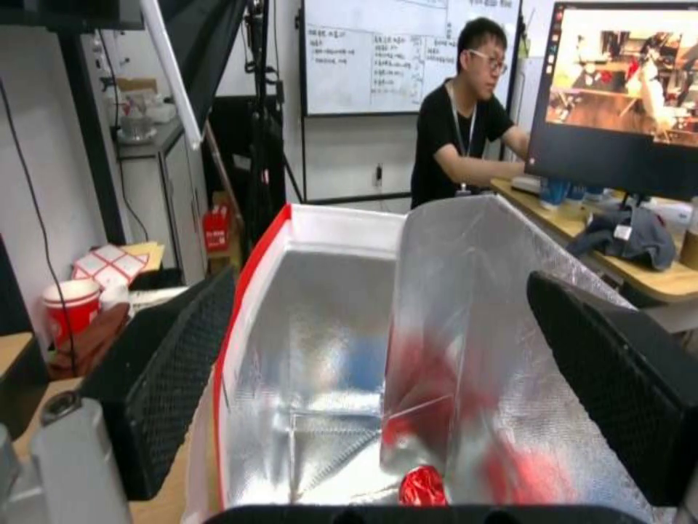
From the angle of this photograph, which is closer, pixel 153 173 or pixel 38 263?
pixel 38 263

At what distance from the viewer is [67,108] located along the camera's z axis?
1036 mm

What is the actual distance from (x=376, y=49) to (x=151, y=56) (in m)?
1.40

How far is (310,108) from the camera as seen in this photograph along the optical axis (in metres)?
2.31

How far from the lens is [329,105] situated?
2.33 meters

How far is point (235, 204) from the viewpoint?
2450 mm

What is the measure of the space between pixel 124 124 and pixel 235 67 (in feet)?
3.58

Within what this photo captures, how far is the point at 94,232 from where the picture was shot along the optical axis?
1.13m

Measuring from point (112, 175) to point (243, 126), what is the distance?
139.2 cm

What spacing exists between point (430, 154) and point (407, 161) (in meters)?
1.12

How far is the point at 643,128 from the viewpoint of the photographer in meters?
0.97

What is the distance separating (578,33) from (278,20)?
1.76 m

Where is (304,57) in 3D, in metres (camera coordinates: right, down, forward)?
(-0.300, -0.963, 2.206)

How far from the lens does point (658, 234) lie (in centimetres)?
90.6

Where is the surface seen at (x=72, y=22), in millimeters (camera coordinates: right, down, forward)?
(-585, -378, 732)

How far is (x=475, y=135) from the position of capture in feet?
5.64

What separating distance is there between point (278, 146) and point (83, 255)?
1010 mm

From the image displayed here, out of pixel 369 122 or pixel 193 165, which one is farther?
pixel 369 122

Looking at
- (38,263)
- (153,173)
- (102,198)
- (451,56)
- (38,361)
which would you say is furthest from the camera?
(451,56)

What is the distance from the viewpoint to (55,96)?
981mm

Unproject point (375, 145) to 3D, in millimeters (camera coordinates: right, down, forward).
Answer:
(176, -671, 2683)

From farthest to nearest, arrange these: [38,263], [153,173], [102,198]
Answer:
[153,173]
[102,198]
[38,263]

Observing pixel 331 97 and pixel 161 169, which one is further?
pixel 331 97
